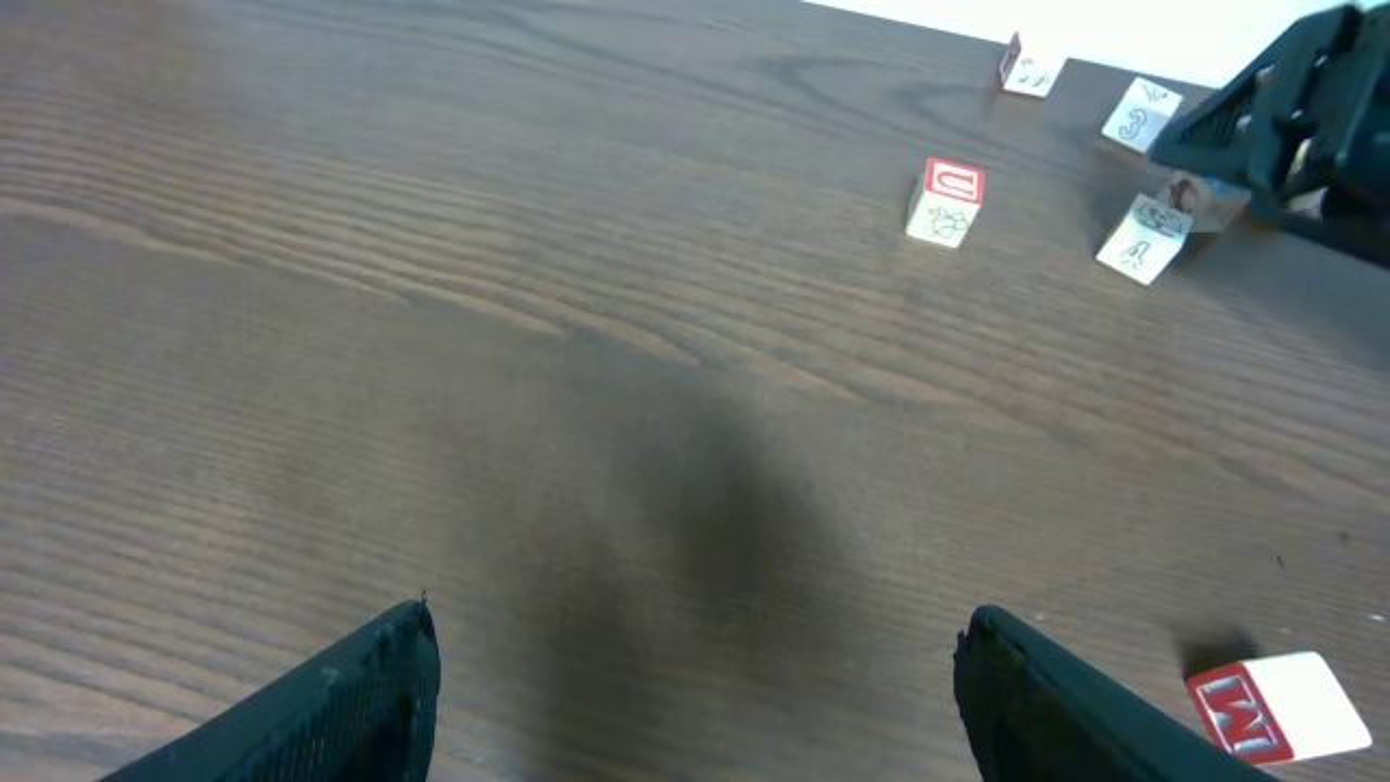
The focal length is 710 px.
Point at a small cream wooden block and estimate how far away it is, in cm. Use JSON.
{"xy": [948, 194], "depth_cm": 35.5}
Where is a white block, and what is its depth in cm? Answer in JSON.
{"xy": [1141, 246], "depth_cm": 36.6}
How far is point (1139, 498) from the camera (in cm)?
30.0
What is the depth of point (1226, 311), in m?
0.372
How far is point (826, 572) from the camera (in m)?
0.265
